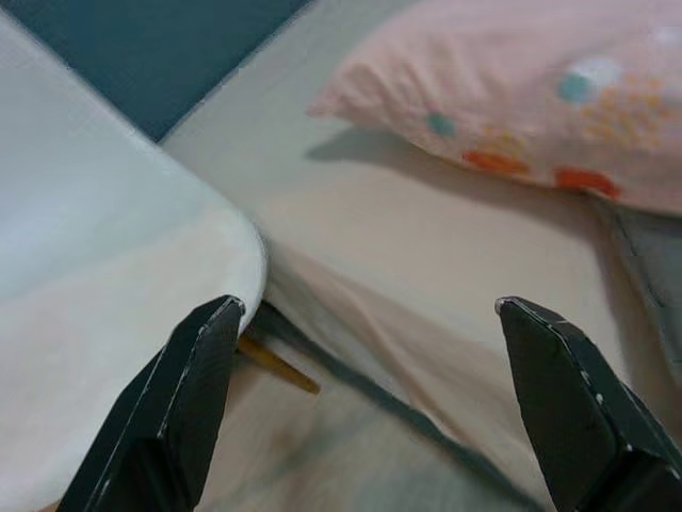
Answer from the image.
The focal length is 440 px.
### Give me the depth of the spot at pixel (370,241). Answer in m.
0.491

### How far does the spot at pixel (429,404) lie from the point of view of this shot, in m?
0.493

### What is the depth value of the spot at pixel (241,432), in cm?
83.5

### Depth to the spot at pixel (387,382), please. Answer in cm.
53.7

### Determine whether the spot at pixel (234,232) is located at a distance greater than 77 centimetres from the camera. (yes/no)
No.

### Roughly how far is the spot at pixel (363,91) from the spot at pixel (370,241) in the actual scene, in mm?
162

